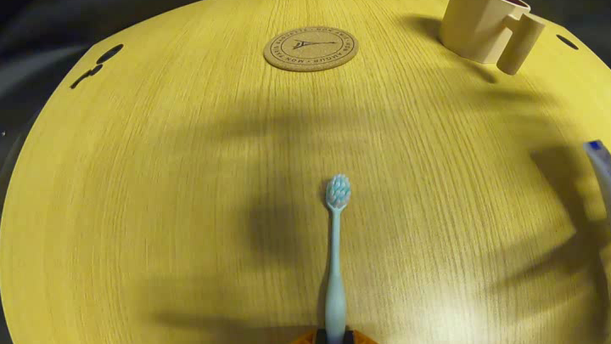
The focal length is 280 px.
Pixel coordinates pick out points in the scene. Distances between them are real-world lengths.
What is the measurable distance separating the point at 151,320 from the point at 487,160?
26.1 cm

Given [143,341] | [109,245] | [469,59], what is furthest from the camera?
[469,59]

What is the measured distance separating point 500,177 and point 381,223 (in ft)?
0.33

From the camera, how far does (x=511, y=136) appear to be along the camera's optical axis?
176 mm

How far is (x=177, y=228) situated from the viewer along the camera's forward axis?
15.7 cm

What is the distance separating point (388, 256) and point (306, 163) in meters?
0.08

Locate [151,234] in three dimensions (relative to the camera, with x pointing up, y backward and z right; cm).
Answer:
(-4.1, -15.7, -10.4)

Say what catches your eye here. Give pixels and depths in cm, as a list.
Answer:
- toothbrush (334,262): 13.5 cm
- table (152,186): 17.5 cm
- coaster (311,48): 23.9 cm

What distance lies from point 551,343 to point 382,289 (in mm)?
141

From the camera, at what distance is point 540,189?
0.15 m

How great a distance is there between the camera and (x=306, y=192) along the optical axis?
162 mm

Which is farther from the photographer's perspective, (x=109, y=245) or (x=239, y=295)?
(x=109, y=245)

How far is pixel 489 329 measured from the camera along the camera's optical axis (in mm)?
107

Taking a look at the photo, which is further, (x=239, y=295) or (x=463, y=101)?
(x=463, y=101)

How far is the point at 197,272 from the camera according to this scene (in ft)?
0.47

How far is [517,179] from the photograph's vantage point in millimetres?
156

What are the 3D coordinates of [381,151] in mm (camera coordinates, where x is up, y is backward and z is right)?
(16, -174, 49)

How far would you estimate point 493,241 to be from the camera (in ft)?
0.44
